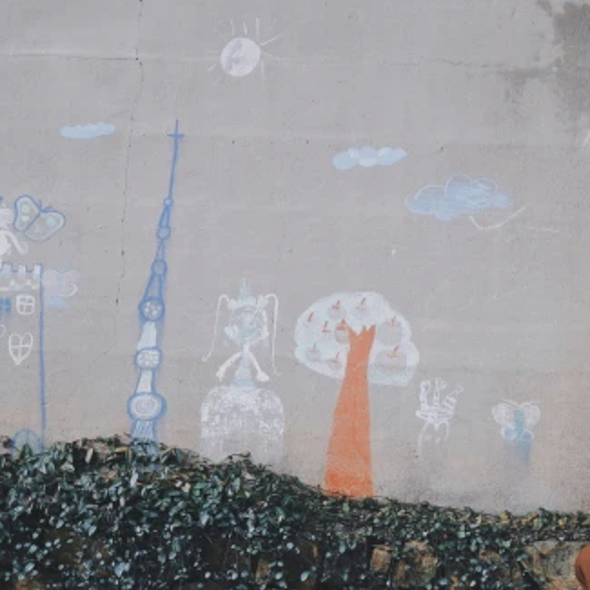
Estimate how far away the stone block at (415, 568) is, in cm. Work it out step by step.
Endpoints: (415, 541), (415, 588)
Actual size ≈ 17.1 cm
Size in pixels = 588 - 541 = 47 px
Focal length ≈ 1130 px
Depth = focal length × actual size / size in pixels = 1130 × 17.1 / 47 = 411.1 cm
